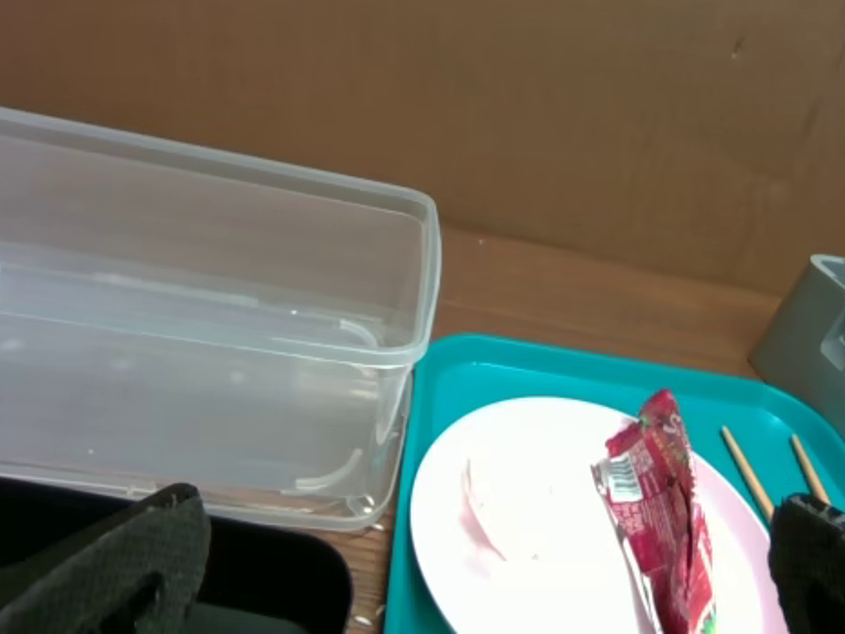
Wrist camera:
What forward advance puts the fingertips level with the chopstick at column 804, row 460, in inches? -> 9.5 in.
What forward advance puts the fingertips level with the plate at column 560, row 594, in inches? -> 4.4 in.
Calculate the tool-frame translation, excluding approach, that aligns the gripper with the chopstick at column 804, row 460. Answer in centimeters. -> Right by 21.0 cm; down by 19.5 cm.
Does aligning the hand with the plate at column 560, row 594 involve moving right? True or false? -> True.
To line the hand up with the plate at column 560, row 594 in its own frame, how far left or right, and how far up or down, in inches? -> Right by 1.2 in; down by 6.4 in.
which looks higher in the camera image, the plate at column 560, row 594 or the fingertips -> The fingertips.
